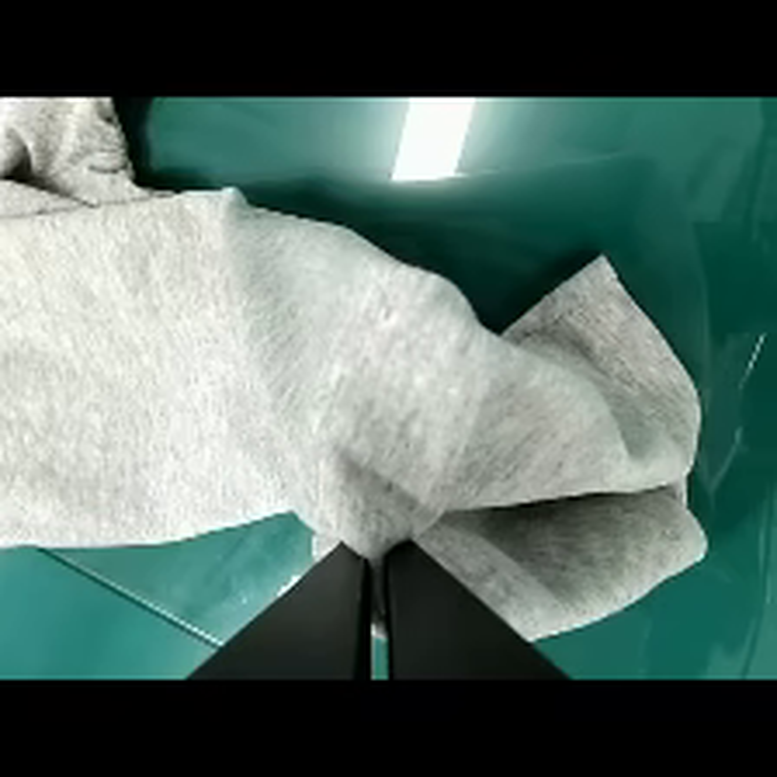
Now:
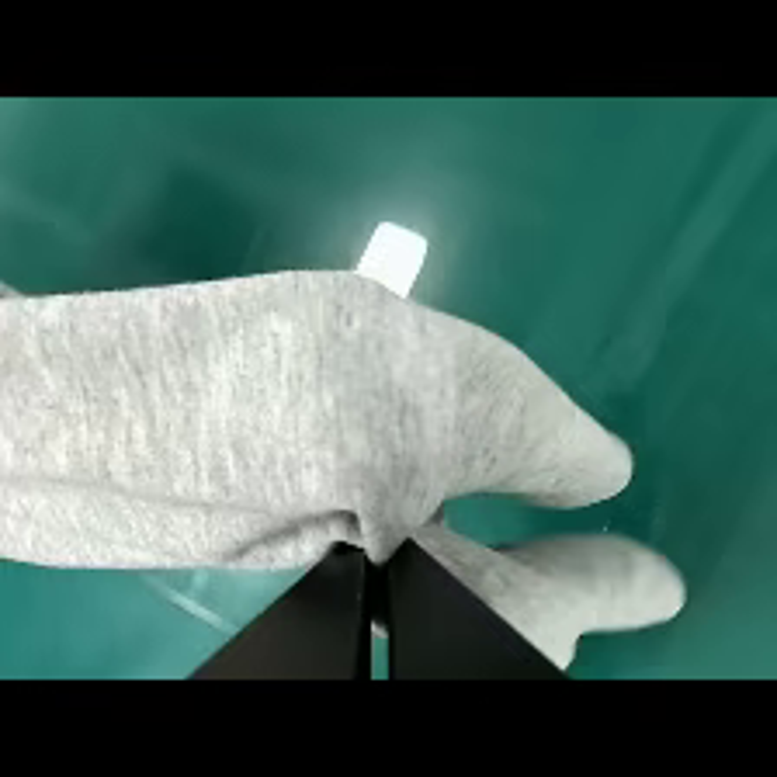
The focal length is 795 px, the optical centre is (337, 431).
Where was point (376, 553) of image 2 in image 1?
moved
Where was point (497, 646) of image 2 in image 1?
on the gripper
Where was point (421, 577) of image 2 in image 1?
on the gripper
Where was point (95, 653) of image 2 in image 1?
[42, 630]
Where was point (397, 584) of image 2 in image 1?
on the gripper
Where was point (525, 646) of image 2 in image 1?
on the gripper
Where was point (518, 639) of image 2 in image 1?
on the gripper
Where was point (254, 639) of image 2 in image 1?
on the gripper
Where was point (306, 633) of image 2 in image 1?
on the gripper
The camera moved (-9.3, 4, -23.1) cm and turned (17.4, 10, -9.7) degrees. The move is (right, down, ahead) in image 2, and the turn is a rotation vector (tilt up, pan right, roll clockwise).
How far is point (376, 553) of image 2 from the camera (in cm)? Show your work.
Same point in image 1: it moved, so can't triangulate
Depth by eye ≈ 14.2 cm
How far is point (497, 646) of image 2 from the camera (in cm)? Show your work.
Same point in image 1: it moves with the camera, so can't triangulate
Depth by eye ≈ 11.4 cm
